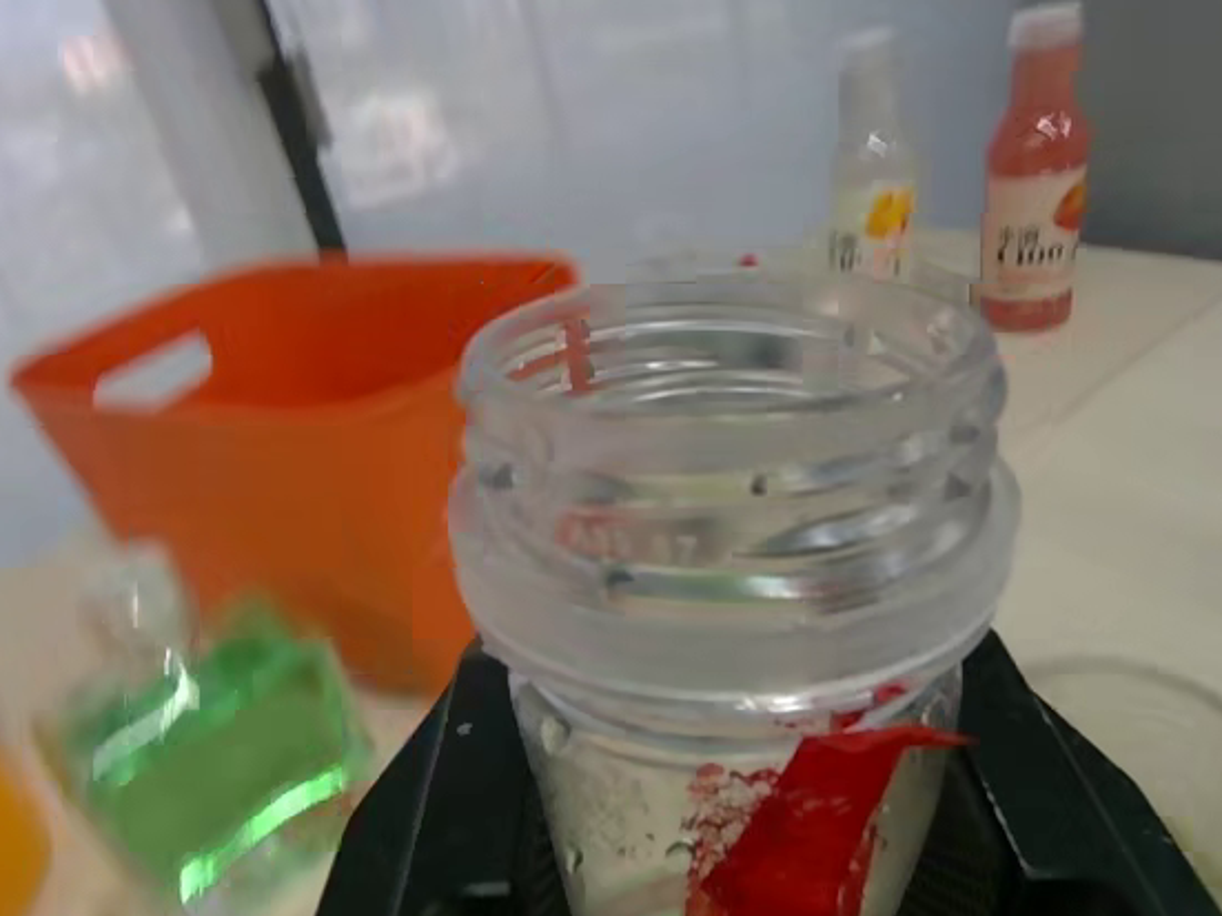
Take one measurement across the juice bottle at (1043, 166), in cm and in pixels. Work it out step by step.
Actual size ≈ 6.1 cm
Opposite edges: (987, 162), (1085, 169)
Apparent size = √((1085 - 987)² + (169 - 162)²) = 98 px
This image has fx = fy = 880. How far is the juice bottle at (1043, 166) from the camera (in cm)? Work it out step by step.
Depth = focal length · actual size / apparent size = 880 · 6.1 / 98 = 54.8 cm
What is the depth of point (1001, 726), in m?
0.065
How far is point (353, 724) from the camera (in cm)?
32.1
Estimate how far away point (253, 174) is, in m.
0.688
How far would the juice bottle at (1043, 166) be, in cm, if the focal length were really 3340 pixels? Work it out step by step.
Depth = focal length · actual size / apparent size = 3340 · 6.1 / 98 = 207.9 cm
